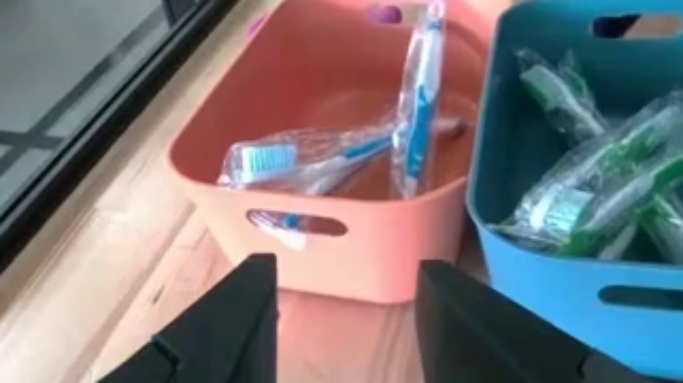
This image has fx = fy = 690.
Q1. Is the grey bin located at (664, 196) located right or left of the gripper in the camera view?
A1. right

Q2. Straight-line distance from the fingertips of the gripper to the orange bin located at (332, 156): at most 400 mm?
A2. Yes.

